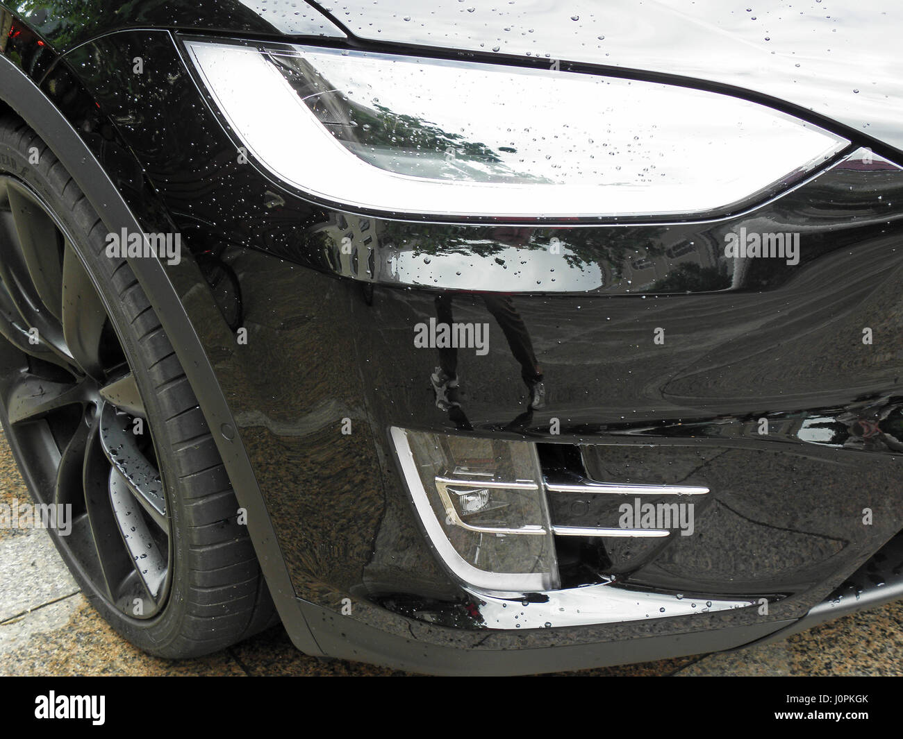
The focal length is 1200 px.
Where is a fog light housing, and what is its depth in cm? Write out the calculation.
Pixel: (481, 509)
Edge pixels: (396, 428), (547, 588)
Apparent size = √((547 - 396)² + (588 - 428)²) = 220 px
True size ≈ 22.0 cm
Distance = focal length · true size / apparent size = 1200 · 22.0 / 220 = 120.0 cm
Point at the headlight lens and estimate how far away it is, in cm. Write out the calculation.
Pixel: (497, 135)
Edge pixels: (217, 104), (840, 149)
Apparent size = √((840 - 217)² + (149 - 104)²) = 625 px
True size ≈ 57.3 cm
Distance = focal length · true size / apparent size = 1200 · 57.3 / 625 = 110.0 cm
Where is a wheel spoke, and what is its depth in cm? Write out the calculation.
Pixel: (103, 517)
Edge pixels: (92, 425), (117, 600)
Apparent size = √((117 - 92)² + (600 - 425)²) = 177 px
True size ≈ 24.2 cm
Distance = focal length · true size / apparent size = 1200 · 24.2 / 177 = 164.1 cm
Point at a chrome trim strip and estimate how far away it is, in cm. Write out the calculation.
Pixel: (626, 489)
Edge pixels: (545, 487), (708, 491)
Apparent size = √((708 - 545)² + (491 - 487)²) = 163 px
True size ≈ 15.8 cm
Distance = focal length · true size / apparent size = 1200 · 15.8 / 163 = 116.3 cm
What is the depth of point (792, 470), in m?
1.145
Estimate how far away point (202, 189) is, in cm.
116.9
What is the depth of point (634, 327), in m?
1.078
